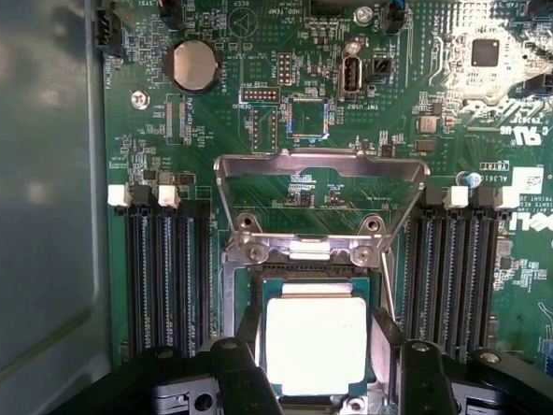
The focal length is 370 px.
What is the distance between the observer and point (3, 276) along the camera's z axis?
110mm

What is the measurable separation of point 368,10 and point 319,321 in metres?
0.13

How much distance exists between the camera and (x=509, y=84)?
0.499 ft

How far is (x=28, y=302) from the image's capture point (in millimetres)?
121

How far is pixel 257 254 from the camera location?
15.6 centimetres

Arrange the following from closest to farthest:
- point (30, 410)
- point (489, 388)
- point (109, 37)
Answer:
1. point (489, 388)
2. point (30, 410)
3. point (109, 37)

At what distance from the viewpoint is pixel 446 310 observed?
16.0cm

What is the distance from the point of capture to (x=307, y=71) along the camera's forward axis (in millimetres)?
155

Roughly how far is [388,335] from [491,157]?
92 mm

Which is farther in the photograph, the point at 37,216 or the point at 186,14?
the point at 186,14

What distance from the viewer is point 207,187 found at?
16.2 cm

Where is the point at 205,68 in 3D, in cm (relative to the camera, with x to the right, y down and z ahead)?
(-2.9, -5.7, 15.3)

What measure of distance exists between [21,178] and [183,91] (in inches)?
2.81

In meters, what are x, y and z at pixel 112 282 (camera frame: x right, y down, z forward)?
(-0.074, 0.034, 0.167)

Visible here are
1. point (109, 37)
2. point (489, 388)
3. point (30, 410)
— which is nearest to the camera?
point (489, 388)

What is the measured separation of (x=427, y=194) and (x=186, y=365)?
0.340ft

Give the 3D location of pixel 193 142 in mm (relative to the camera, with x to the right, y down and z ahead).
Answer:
(-36, -28, 161)

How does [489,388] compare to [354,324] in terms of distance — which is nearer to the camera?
[489,388]

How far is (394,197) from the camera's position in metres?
0.16

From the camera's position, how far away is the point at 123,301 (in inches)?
6.59

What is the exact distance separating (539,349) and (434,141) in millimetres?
107

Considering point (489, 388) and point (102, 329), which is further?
point (102, 329)

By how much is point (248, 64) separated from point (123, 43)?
5.4 centimetres
